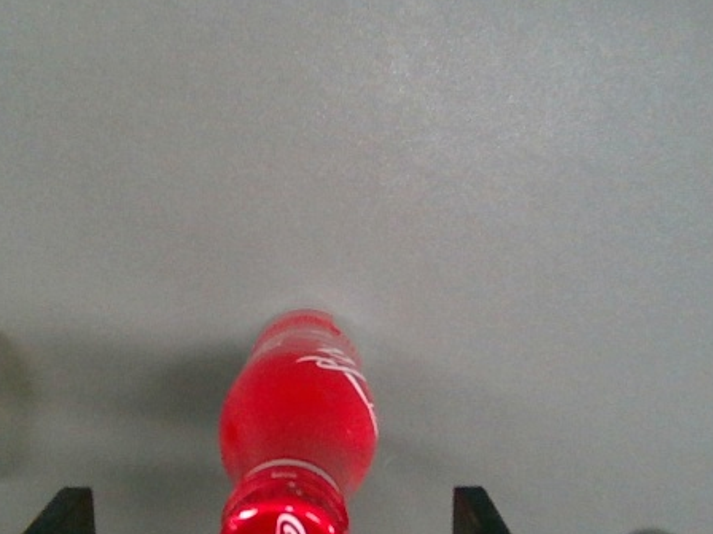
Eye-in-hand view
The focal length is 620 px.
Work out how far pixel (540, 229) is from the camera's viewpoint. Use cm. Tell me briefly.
I'd say 30.3 centimetres.
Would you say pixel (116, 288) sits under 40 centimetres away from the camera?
Yes
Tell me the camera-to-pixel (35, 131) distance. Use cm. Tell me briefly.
The camera is 28.2 centimetres from pixel (35, 131).
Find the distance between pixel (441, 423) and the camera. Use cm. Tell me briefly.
Roughly 30.8 centimetres.
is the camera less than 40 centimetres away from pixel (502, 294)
Yes
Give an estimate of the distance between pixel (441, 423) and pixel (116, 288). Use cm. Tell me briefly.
Somewhere around 17.4 centimetres.
